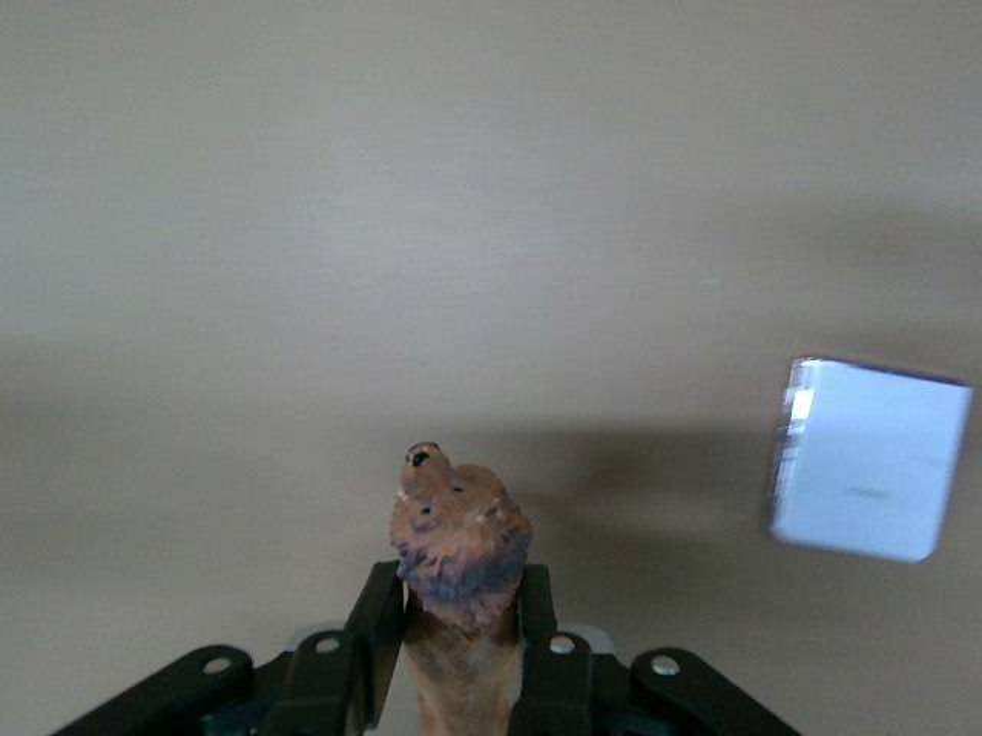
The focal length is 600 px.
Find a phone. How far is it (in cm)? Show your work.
Pixel: (870, 436)
Opposite edges: (851, 552), (883, 368)
Apparent size = √((883 - 851)² + (552 - 368)²) = 187 px
Actual size ≈ 8.7 cm
Depth = focal length · actual size / apparent size = 600 · 8.7 / 187 = 27.9 cm
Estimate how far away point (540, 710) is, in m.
0.09
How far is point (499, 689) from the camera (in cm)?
16.0
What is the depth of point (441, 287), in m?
0.28
